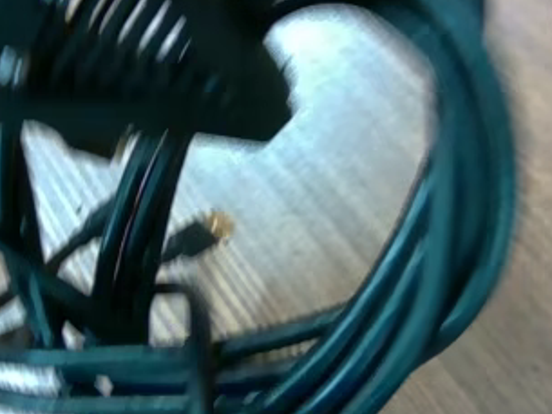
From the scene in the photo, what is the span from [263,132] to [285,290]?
17.0cm

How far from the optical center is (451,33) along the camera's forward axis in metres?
0.117

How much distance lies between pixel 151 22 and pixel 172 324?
0.725ft

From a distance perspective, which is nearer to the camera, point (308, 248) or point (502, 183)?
point (502, 183)

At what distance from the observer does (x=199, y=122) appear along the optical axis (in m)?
0.139

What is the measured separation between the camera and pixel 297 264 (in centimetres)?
30.6

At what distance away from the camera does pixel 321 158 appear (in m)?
0.317

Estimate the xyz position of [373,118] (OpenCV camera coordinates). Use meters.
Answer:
(0.051, -0.046, 0.316)

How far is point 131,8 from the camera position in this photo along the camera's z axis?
0.381 feet

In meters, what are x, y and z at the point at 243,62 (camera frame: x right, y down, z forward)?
(-0.007, -0.032, 0.131)

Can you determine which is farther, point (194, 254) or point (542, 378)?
point (194, 254)

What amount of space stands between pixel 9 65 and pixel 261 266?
0.209 metres

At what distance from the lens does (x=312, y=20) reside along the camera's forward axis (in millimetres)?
338

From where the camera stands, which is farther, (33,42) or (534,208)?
(534,208)

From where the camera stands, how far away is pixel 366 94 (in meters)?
0.320

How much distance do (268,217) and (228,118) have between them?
0.177 metres

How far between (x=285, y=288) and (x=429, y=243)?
0.654ft

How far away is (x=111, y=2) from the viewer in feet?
0.376

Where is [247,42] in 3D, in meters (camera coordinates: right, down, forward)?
(-0.006, -0.035, 0.129)

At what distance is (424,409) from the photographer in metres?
0.276

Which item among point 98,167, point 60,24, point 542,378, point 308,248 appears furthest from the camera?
point 98,167

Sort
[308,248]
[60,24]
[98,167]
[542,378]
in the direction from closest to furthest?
[60,24]
[542,378]
[308,248]
[98,167]

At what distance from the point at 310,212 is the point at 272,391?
0.659ft
